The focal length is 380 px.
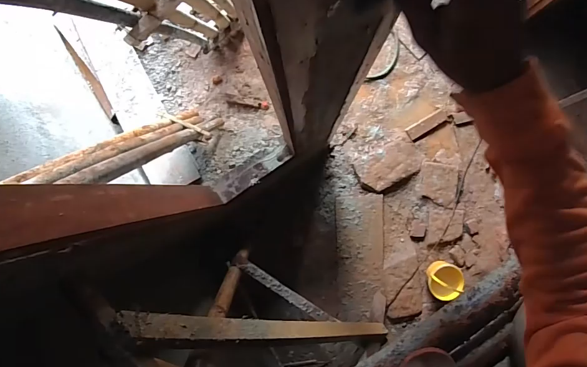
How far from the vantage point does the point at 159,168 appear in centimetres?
202.7

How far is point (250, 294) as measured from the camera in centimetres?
150.9

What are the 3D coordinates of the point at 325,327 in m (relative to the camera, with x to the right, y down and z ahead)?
(0.099, 0.436, 1.103)

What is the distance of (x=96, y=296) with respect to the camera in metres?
0.591

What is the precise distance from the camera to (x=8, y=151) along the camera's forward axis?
0.960 m

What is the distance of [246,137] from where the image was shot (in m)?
2.038

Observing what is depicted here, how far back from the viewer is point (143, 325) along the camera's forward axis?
0.585 meters

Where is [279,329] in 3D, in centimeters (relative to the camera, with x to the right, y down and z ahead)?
(-3.3, 36.5, 90.8)

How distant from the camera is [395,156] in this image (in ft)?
6.494

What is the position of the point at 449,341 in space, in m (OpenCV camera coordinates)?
(0.221, 0.213, 0.469)

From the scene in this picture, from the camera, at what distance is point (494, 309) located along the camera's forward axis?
0.465 meters

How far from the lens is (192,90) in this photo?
2.078 metres

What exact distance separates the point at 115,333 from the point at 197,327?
178mm
